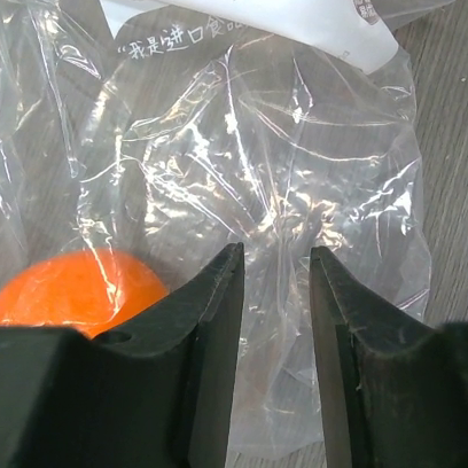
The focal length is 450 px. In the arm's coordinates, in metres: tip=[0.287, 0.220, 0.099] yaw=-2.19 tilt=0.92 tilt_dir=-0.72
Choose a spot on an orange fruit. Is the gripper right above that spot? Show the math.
Orange fruit: pixel (87, 290)
Where the gripper would land: (256, 242)
Gap right in the picture ≈ -0.068 m
Gap up in the picture ≈ -0.015 m
Picture right, in the arm's axes = (cos(yaw), sin(yaw)) = (cos(-2.19), sin(-2.19)) = (-0.580, -0.814)
Picture up, in the arm's axes = (-sin(yaw), cos(yaw)) = (0.814, -0.580)
Move = gap right × picture right + gap up × picture up = -0.068 × (-0.580, -0.814) + (-0.015) × (0.814, -0.580) = (0.027, 0.064) m
Goal = tip + move = (0.287, 0.220) + (0.027, 0.064) = (0.314, 0.284) m
Length of the move = √(0.027² + 0.064²) = 0.069 m
Lined up (within 0.02 m)? 0.069 ≥ 0.02, so no
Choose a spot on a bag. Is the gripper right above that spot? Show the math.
Bag: pixel (146, 127)
Where the gripper would land: (256, 242)
Gap right in the picture ≈ -0.057 m
Gap up in the picture ≈ 0.060 m
Picture right, in the arm's axes = (cos(yaw), sin(yaw)) = (cos(-2.19), sin(-2.19)) = (-0.580, -0.814)
Picture up, in the arm's axes = (-sin(yaw), cos(yaw)) = (0.814, -0.580)
Move = gap right × picture right + gap up × picture up = -0.057 × (-0.580, -0.814) + 0.060 × (0.814, -0.580) = (0.082, 0.012) m
Goal = tip + move = (0.287, 0.220) + (0.082, 0.012) = (0.369, 0.232) m
Length of the move = √(0.082² + 0.012²) = 0.083 m
Lined up (within 0.02 m)? 0.083 ≥ 0.02, so no
